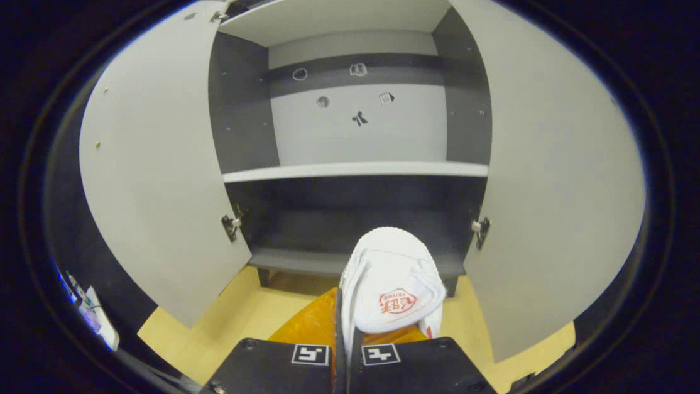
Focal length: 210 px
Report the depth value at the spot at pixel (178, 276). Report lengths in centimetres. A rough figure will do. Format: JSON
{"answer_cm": 20}
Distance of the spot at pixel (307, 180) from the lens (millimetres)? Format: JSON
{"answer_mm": 604}
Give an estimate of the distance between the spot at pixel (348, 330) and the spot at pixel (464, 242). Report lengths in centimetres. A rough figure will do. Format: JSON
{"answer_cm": 35}
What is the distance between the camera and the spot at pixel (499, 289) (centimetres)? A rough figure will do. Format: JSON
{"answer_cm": 19}
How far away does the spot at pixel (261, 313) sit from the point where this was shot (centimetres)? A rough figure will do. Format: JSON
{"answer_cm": 36}
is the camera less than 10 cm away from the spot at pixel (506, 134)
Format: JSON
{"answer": false}
